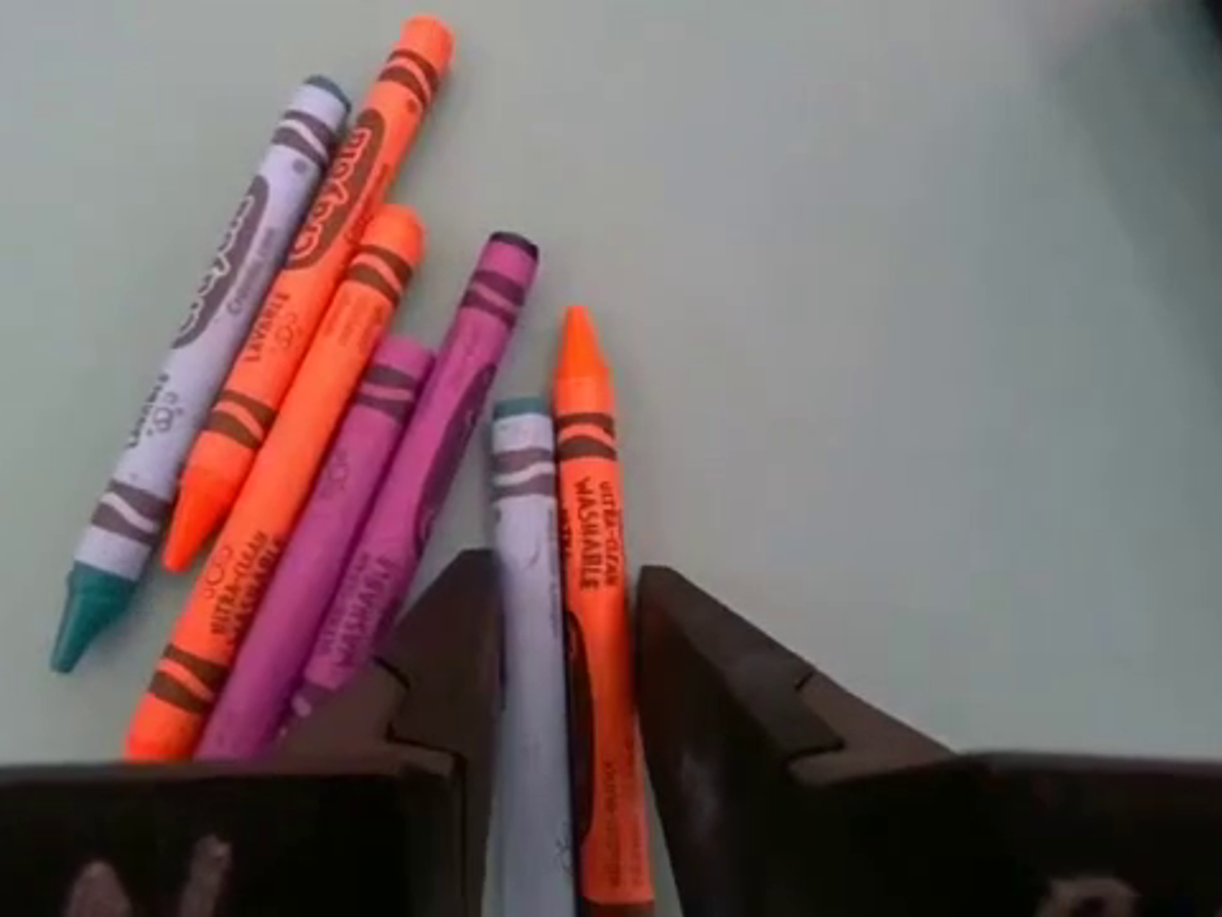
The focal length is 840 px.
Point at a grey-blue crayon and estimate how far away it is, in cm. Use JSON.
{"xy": [120, 536], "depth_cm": 10.9}
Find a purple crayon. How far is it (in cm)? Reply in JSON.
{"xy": [383, 564], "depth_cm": 10.9}
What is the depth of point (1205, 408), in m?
0.119
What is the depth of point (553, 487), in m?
0.112
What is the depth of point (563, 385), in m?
0.114
